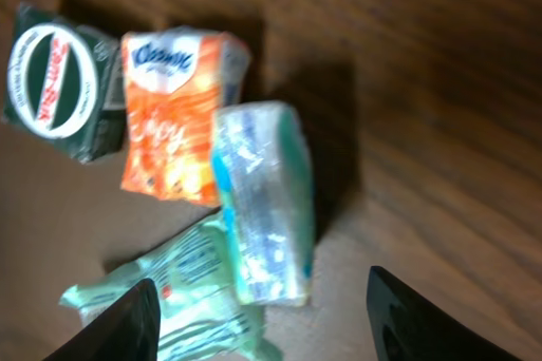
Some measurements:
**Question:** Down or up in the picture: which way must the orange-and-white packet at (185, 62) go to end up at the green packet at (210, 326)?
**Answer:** down

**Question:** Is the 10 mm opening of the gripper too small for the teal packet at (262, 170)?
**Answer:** yes

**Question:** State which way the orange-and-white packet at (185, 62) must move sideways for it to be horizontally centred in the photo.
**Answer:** right

